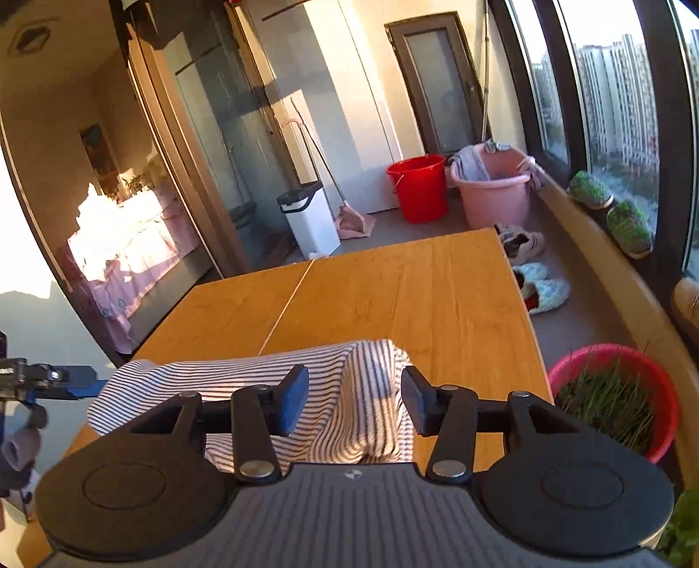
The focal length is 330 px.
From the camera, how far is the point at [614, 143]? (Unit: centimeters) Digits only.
72.9

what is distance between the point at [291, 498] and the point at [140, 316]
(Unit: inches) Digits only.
71.0

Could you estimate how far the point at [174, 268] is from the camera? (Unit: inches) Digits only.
67.1

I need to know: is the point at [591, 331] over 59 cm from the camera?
Yep

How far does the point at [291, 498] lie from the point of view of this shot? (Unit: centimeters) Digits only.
4.9

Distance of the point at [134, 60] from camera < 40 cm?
Nope

